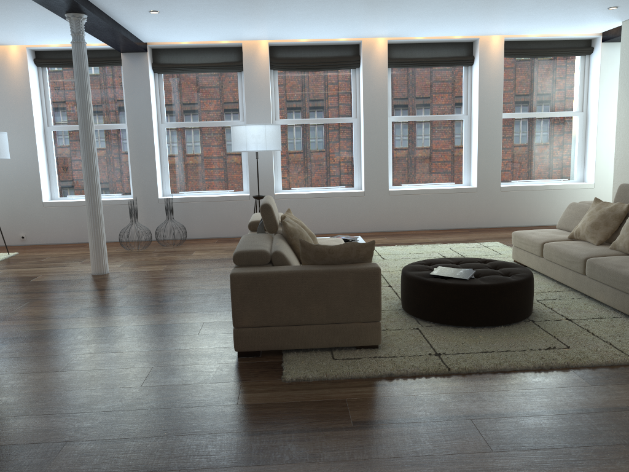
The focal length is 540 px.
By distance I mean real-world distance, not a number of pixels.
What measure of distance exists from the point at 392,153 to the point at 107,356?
20.7 ft

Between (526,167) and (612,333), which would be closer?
(612,333)

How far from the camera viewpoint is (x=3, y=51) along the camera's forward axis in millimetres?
8152

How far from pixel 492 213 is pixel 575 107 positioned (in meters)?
2.31

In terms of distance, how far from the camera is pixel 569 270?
502cm

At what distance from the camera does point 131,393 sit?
3.18 m

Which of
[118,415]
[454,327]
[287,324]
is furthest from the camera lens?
[454,327]

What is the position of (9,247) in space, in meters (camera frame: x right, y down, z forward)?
(-4.72, 0.19, 8.42)

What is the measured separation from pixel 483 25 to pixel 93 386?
22.4 ft

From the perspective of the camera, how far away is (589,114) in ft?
29.6

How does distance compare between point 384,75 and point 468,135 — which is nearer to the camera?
point 384,75

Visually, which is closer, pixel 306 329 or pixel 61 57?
pixel 306 329

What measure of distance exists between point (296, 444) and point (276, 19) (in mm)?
5714

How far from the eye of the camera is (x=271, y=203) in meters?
4.71

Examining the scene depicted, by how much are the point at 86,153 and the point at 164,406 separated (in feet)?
13.2

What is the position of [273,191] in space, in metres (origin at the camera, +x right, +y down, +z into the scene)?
(-0.66, -0.71, 8.70)

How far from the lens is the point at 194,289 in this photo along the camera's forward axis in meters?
5.54

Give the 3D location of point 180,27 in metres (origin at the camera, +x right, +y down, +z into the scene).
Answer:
(-1.75, -2.73, 7.14)

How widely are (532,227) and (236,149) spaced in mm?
4948

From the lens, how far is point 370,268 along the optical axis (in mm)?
3608

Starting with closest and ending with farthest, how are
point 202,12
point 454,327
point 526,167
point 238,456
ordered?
point 238,456 < point 454,327 < point 202,12 < point 526,167

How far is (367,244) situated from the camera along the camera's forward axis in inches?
145

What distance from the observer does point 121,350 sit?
387 centimetres
